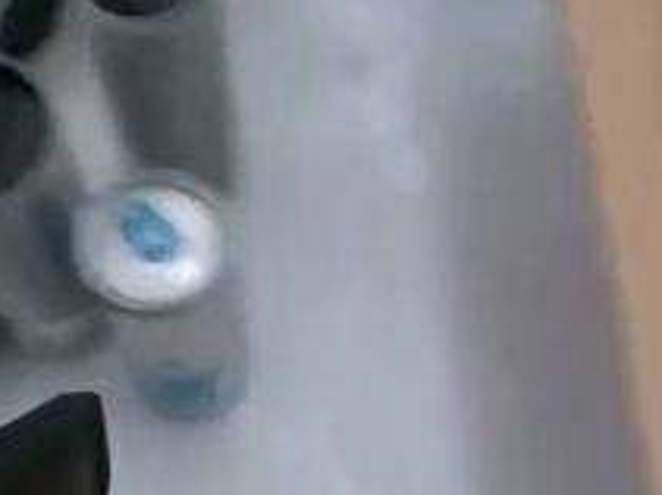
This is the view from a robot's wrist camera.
the point at (280, 330) camera range (mm): 471
the point at (428, 20) camera range (mm): 549
depth reading for the point at (299, 161) (mm): 509
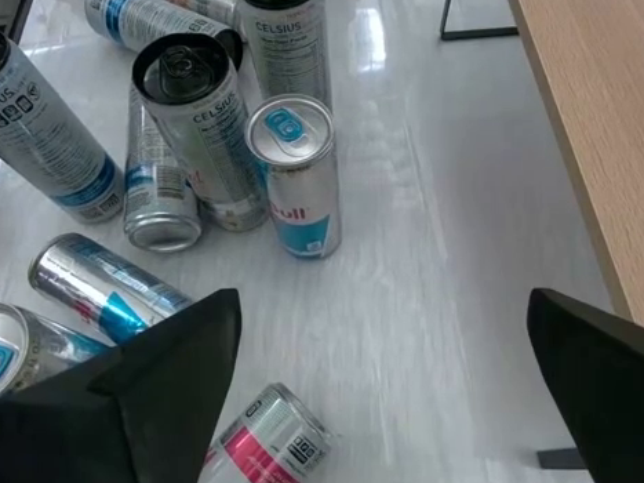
the point at (80, 242) camera range (mm): 337
the point at (596, 104) camera range (mm): 235
depth reading for the point at (393, 129) (mm): 419
